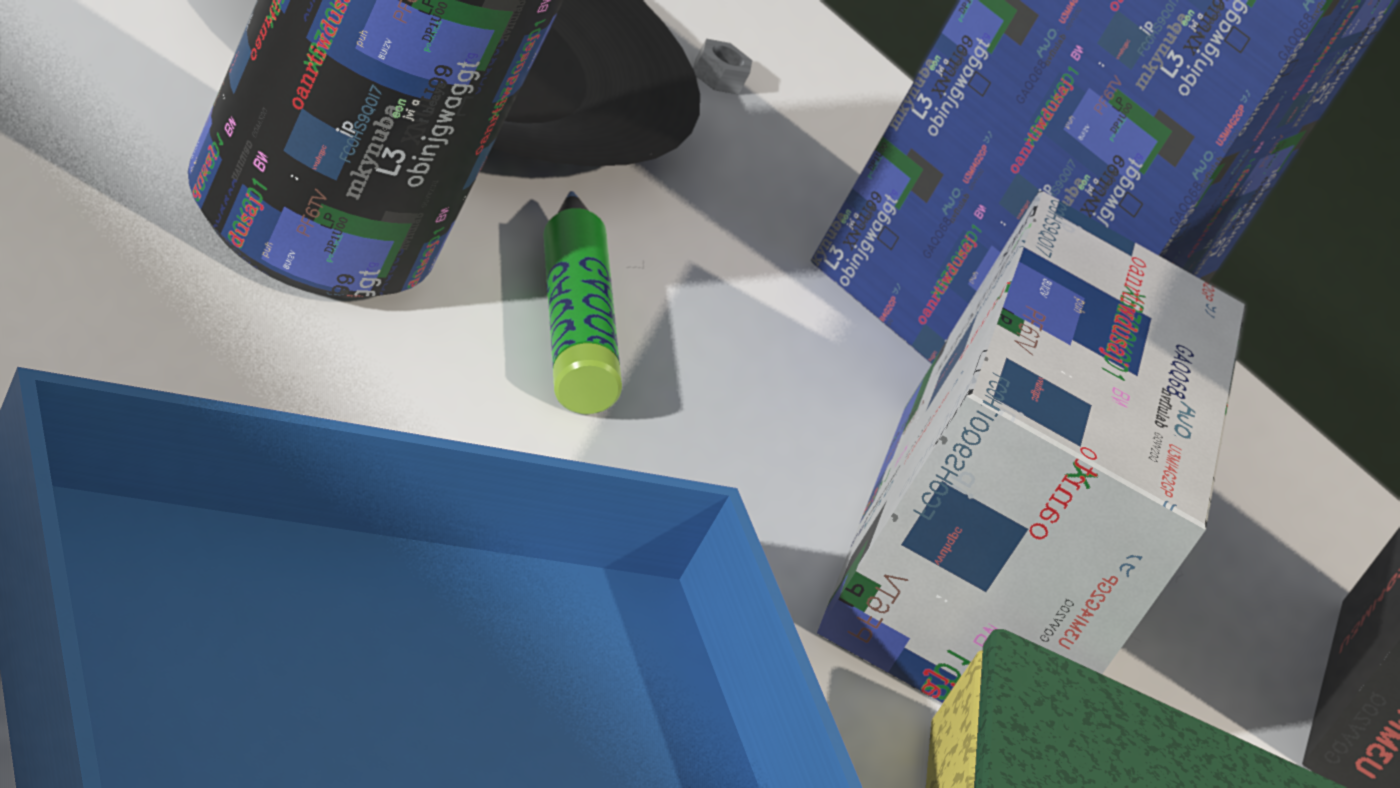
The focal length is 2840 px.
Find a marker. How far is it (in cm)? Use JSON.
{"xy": [581, 310], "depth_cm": 71.4}
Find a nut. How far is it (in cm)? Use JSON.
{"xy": [722, 66], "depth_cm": 87.2}
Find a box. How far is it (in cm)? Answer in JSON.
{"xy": [1044, 459], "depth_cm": 64.1}
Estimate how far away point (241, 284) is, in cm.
68.6
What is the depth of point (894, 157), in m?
0.794
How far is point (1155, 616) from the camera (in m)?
0.752
